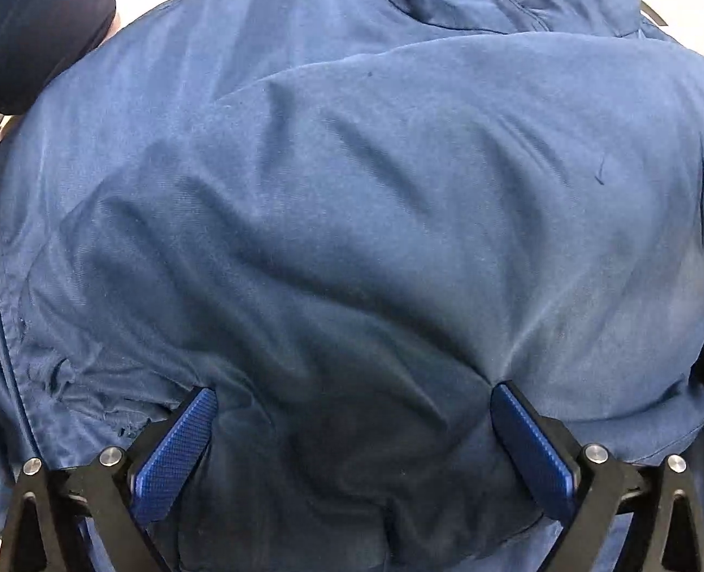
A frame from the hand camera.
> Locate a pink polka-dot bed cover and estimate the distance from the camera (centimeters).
I can't answer that: there isn't a pink polka-dot bed cover in the photo.
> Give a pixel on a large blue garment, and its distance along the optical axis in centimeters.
x=356, y=194, 9.6 centimeters
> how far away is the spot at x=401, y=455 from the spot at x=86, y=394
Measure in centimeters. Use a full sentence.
The vector from the spot at x=86, y=394 to the spot at x=401, y=455 has a length of 12.8 centimeters.
